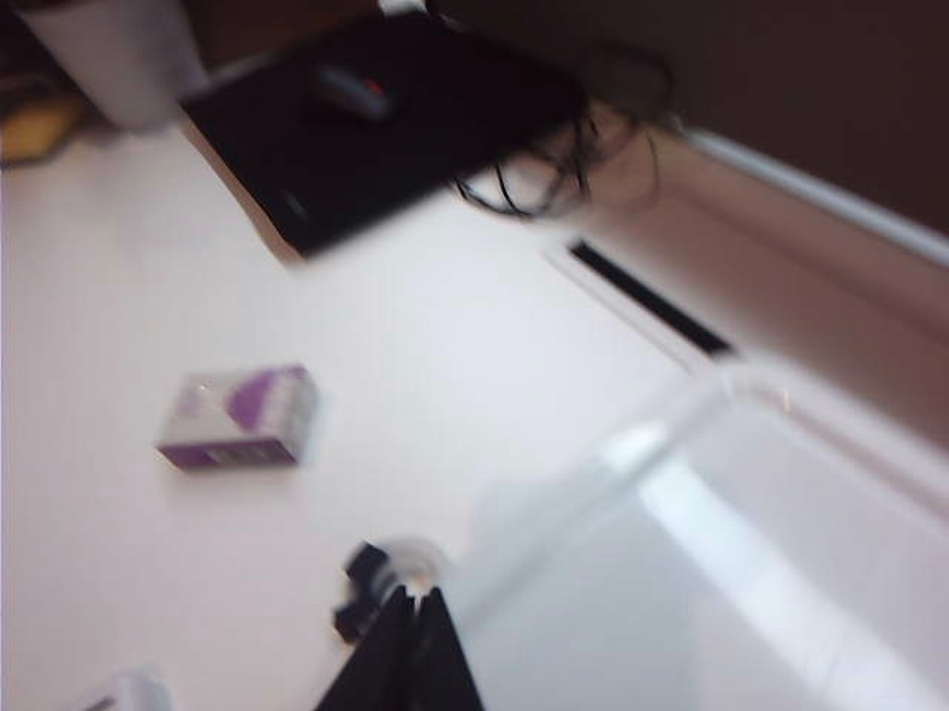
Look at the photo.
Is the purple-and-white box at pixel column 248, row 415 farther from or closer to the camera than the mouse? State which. closer
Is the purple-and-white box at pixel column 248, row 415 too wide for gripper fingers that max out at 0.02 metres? Yes
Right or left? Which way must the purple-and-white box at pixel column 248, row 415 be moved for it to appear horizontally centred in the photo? right
